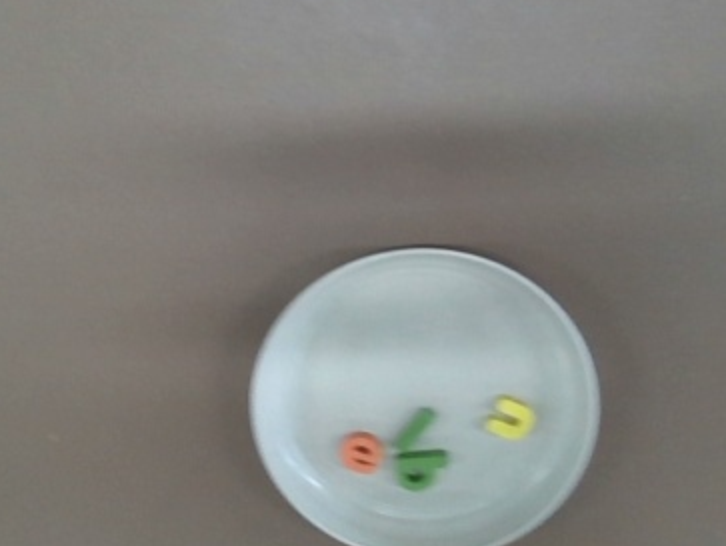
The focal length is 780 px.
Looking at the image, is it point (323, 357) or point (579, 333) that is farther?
point (323, 357)

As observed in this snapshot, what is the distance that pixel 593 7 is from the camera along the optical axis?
0.411 meters

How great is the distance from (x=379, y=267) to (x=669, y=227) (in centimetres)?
16.3

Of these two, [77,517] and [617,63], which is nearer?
[617,63]

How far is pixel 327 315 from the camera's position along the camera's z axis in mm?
455

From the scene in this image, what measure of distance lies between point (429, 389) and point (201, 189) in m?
0.180

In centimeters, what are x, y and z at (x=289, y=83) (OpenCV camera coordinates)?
(-4.1, -10.5, 43.0)

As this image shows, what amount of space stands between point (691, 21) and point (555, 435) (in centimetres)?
24.0

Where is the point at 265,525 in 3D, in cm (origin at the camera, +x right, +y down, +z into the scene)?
(-6.5, 16.7, 50.5)

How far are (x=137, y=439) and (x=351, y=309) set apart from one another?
0.555ft

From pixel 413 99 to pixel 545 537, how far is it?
0.938 feet

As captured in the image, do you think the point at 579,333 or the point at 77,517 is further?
the point at 77,517

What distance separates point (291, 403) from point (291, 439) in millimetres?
23

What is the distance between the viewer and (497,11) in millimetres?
414

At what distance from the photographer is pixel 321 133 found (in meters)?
0.437

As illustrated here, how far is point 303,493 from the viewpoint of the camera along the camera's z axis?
476 millimetres

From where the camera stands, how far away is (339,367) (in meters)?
0.468

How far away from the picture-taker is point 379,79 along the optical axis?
42.7cm

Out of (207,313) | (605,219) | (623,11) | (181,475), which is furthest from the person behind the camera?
(181,475)

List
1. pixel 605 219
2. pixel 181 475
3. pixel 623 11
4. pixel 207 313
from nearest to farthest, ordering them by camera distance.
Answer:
pixel 623 11
pixel 605 219
pixel 207 313
pixel 181 475

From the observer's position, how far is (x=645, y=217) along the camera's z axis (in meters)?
0.437

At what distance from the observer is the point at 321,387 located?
471 mm

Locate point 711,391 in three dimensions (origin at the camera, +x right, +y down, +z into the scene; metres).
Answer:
(0.205, 0.070, 0.460)
